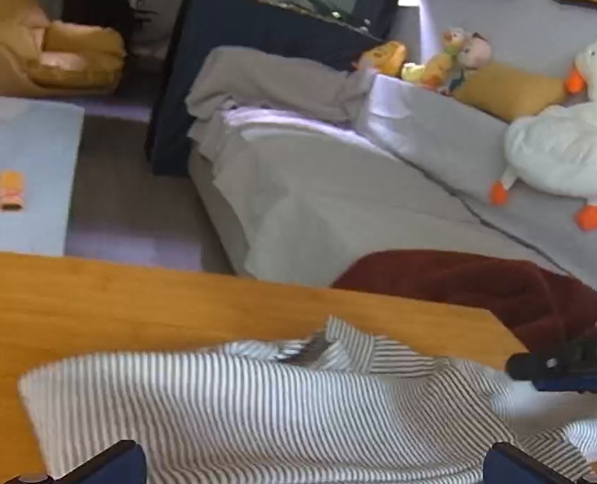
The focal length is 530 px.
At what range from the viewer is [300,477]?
0.195 m

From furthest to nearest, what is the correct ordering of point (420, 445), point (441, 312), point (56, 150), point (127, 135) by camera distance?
1. point (127, 135)
2. point (56, 150)
3. point (441, 312)
4. point (420, 445)

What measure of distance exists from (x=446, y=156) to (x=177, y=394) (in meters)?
1.558

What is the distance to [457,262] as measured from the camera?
0.719 m

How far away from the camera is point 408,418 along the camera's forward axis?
266 millimetres

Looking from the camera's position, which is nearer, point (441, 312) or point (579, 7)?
point (441, 312)

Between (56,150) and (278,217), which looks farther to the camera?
(278,217)

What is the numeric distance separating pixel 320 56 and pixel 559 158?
143.2 cm

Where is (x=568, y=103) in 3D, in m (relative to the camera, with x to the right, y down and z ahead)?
(0.810, -0.449, 1.432)

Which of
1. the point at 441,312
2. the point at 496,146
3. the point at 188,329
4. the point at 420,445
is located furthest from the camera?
the point at 496,146

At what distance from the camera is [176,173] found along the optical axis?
2160mm

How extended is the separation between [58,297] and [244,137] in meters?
1.228

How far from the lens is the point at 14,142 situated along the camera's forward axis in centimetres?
87.4

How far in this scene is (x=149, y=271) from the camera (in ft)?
1.219

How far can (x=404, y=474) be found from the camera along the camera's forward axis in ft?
0.708

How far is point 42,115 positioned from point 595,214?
1279mm

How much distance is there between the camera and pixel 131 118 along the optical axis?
2.787 m

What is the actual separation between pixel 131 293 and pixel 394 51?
2089 mm

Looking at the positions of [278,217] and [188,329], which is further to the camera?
[278,217]

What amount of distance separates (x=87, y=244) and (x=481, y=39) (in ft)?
5.068

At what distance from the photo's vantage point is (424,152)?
1.686 metres

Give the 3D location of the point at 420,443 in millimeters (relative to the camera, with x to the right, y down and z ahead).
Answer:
(63, 102, 253)

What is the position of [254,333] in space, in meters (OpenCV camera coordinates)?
(-0.028, 0.059, 0.339)
